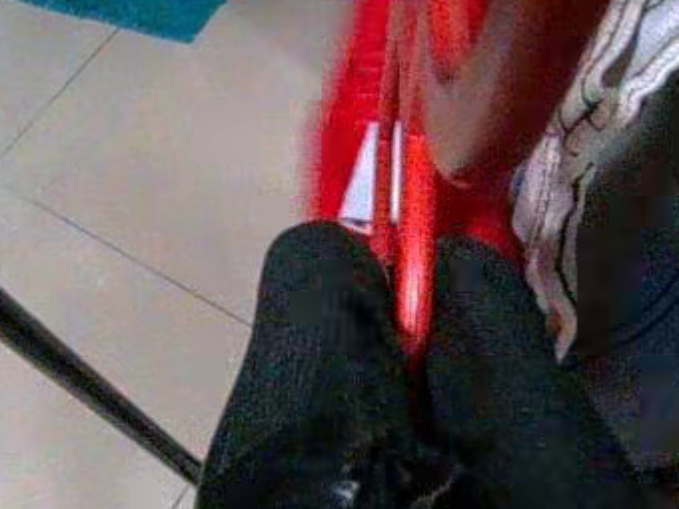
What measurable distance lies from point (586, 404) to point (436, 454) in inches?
0.56

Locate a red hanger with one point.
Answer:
(406,76)

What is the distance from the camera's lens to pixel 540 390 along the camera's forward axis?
0.067m

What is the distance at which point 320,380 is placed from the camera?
0.216 ft

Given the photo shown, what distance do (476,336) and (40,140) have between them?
3.835 feet

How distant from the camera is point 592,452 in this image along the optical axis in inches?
2.51

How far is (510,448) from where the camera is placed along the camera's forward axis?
0.209ft

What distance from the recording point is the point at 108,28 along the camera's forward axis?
1.219 meters

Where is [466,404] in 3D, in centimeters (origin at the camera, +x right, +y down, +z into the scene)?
(1.1, 1.2, 6.8)

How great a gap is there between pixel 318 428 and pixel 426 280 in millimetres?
22

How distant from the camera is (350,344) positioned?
69mm

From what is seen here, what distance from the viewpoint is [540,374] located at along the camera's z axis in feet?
0.225

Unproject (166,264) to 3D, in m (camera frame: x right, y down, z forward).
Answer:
(-0.222, 0.011, 1.023)

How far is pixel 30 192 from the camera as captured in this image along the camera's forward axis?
1.101 metres

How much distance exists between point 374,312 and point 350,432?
0.014 meters
